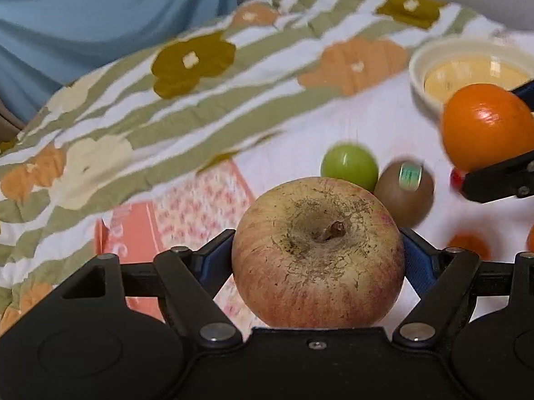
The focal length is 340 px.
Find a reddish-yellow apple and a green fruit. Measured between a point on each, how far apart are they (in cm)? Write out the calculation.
Reddish-yellow apple: at (318, 256), depth ~ 11.1 cm
Green fruit: at (349, 166), depth ~ 28.4 cm
Offset across the image ~ 3.7 cm
Depth offset = 28.4 - 11.1 = 17.3 cm
Distance = sqrt(offset across the image**2 + depth offset**2) = sqrt(3.7**2 + 17.3**2) = 17.7 cm
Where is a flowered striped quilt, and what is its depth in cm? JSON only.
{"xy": [141, 96], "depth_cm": 84.5}
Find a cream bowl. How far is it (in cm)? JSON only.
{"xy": [432, 60], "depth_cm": 42.3}
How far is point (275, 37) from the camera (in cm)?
86.8
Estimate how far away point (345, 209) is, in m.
0.125
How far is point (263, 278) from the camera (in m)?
0.110
